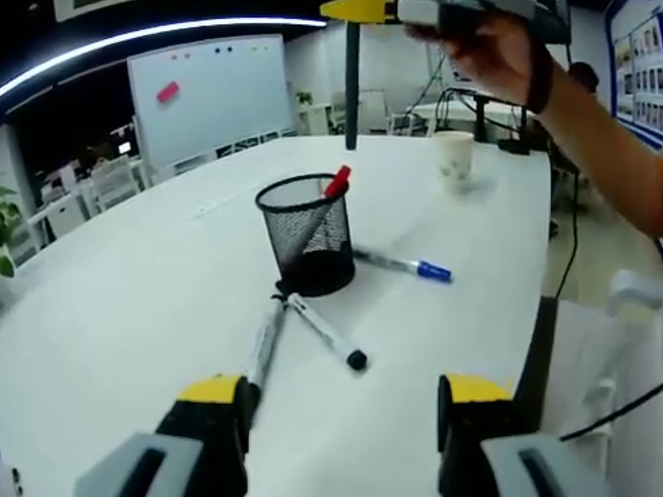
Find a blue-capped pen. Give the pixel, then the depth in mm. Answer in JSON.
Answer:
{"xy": [405, 266], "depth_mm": 287}

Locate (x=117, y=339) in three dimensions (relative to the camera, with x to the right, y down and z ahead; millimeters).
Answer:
(-251, 107, 250)

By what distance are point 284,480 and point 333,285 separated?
0.184 m

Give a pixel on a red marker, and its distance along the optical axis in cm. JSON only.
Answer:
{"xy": [333, 183], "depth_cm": 24.8}

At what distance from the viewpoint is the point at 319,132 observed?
4249 mm

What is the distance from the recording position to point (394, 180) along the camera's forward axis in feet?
1.743

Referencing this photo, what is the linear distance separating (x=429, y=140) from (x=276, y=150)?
54.6 centimetres

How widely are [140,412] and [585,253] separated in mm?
2195

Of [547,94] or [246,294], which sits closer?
[547,94]

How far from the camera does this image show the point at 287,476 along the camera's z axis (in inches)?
5.19

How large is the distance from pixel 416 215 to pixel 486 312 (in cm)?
20.2

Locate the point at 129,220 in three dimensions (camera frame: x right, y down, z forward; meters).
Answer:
(-0.554, -0.073, 0.633)

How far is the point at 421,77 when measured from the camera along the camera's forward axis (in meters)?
4.062

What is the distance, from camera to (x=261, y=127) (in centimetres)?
144.2

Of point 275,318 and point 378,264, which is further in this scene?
point 378,264

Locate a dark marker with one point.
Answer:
(349, 84)

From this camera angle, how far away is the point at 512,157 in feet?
1.941

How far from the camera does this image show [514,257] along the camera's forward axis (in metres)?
0.272

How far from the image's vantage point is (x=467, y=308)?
0.752ft

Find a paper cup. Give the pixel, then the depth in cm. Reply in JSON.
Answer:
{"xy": [452, 159], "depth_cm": 41.4}

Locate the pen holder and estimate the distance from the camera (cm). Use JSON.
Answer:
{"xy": [306, 236], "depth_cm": 24.4}

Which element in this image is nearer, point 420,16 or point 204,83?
point 420,16
